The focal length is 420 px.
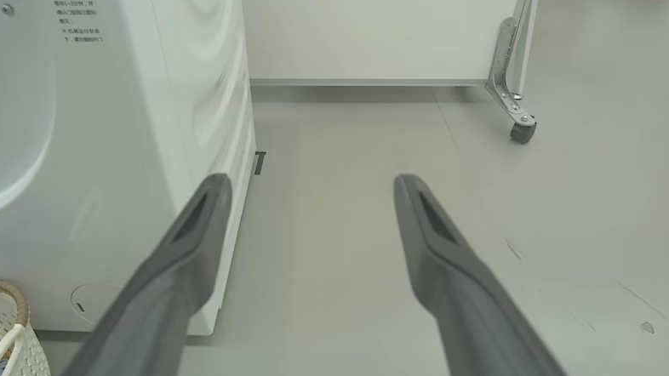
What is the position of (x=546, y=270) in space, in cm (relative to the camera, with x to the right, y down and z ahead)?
(33.4, 13.0, 70.9)

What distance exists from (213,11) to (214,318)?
0.402 metres

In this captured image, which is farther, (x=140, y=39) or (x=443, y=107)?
(x=443, y=107)

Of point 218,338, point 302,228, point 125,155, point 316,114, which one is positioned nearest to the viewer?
point 125,155

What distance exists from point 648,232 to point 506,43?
50.8 centimetres

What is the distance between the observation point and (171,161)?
384 millimetres

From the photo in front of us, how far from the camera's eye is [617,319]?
0.641 m

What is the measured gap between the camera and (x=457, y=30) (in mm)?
1001

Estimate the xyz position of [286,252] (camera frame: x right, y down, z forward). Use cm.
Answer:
(-8.5, 10.8, 71.5)

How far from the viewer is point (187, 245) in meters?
0.083

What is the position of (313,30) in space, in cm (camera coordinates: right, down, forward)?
(-5.2, -37.0, 97.7)

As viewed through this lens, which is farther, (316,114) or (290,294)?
(316,114)

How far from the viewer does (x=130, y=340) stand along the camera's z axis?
6.5 centimetres

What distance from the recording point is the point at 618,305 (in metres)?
0.660

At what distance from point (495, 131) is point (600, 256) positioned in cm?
40.0

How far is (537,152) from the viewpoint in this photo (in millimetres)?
979

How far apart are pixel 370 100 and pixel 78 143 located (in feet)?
2.908

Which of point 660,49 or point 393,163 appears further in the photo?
point 660,49

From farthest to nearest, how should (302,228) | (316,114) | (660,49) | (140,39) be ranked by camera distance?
1. (660,49)
2. (316,114)
3. (302,228)
4. (140,39)

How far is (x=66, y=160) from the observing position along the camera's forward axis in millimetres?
358

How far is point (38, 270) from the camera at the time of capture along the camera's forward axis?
1.485 feet

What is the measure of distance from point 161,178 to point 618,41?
5.652 ft

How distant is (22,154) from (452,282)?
432mm
